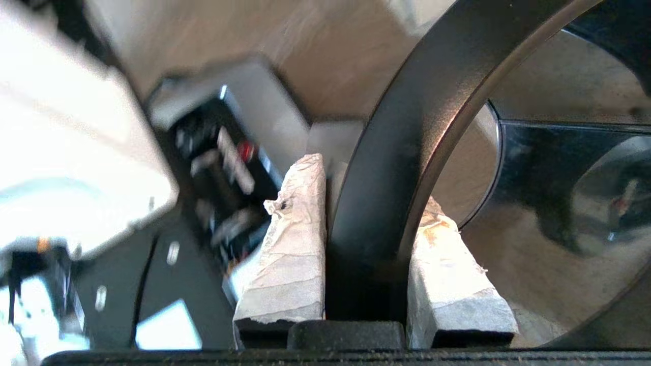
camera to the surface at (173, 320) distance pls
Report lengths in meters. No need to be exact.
0.35 meters
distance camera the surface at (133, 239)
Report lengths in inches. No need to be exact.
15 inches
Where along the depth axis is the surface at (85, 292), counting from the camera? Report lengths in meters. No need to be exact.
0.38 meters
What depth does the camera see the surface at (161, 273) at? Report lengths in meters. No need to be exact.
0.37 meters
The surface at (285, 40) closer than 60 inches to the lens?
yep
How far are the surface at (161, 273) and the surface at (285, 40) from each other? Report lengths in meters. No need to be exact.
0.71 meters
